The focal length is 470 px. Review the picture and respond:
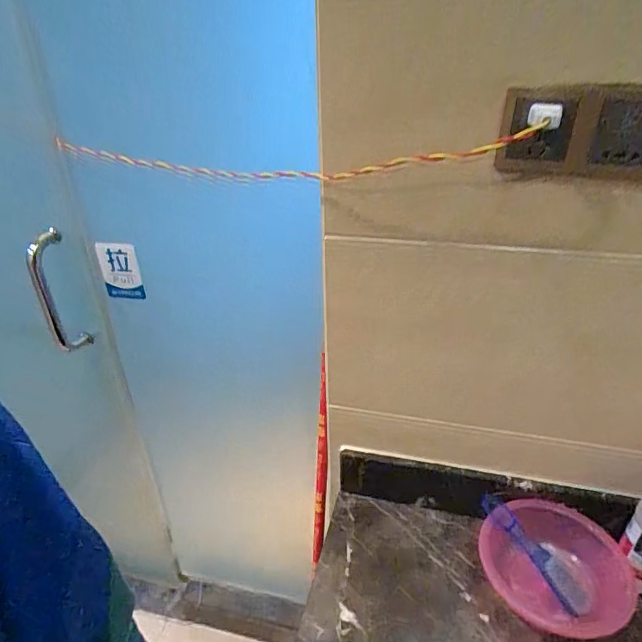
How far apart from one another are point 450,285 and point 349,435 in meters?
0.320

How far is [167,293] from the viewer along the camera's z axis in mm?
894

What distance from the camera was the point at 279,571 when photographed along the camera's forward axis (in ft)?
4.120

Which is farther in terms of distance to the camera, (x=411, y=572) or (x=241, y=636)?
(x=241, y=636)

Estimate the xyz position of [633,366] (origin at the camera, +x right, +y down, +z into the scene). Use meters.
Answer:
(0.435, 0.064, 0.658)

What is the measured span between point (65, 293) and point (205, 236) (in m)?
0.364

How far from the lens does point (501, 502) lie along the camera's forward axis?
745mm

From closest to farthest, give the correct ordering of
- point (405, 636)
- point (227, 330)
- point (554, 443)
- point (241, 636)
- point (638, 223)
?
1. point (638, 223)
2. point (405, 636)
3. point (554, 443)
4. point (227, 330)
5. point (241, 636)

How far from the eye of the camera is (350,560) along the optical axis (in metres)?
0.754

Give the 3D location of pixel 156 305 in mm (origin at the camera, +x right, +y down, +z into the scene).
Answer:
(-318, -29, 913)

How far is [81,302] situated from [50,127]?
1.073ft

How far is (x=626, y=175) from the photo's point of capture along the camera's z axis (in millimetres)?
516

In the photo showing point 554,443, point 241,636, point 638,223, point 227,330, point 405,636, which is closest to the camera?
point 638,223

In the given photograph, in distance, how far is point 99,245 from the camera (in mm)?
852

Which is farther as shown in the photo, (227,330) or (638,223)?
(227,330)

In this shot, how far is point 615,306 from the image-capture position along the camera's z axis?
2.022 ft

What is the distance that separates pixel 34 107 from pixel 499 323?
82.1cm

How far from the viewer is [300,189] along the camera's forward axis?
611mm

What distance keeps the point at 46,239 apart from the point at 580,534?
3.364 feet

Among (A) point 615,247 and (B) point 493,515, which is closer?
(A) point 615,247

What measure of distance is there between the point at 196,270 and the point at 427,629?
668mm

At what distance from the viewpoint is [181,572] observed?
130.9 centimetres

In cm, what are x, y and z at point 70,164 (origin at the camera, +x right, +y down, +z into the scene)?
(-41.4, -25.8, 78.3)
